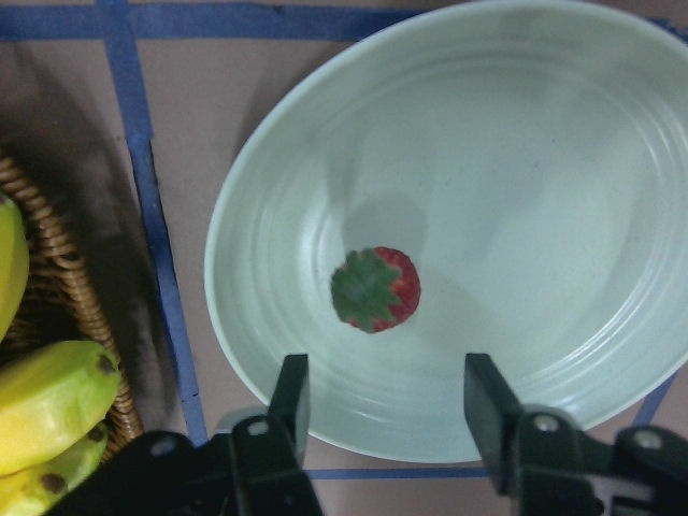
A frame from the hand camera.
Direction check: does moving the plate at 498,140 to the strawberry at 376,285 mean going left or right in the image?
Left
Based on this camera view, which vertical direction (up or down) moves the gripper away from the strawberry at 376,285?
Down
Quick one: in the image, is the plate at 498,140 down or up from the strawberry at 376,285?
Up
